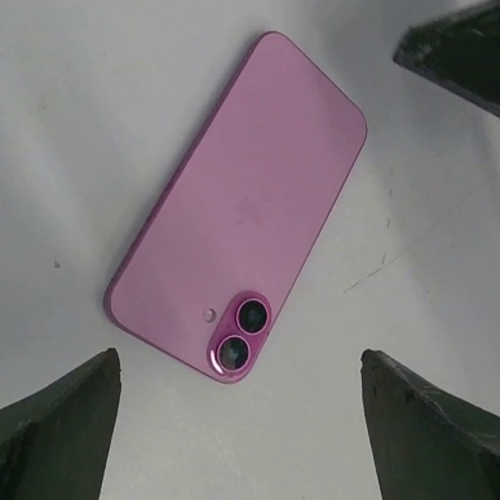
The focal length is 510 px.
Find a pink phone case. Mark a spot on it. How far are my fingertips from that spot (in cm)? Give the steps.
Where the fingertips would meet: at (238, 362), depth: about 14.9 cm
Pink phone case: at (230, 233), depth: about 21.3 cm
Ahead = object depth - fingertip depth = 21.3 - 14.9 = 6.4 cm
Right of the fingertips: about -0.4 cm
Down from the fingertips: about -4.7 cm
Straight-line distance = sqrt(ahead^2 + right^2 + down^2) = sqrt(6.4^2 + (-0.4)^2 + (-4.7)^2) = 8.0 cm
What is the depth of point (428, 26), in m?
0.195
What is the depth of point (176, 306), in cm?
20.3
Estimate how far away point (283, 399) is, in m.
0.237
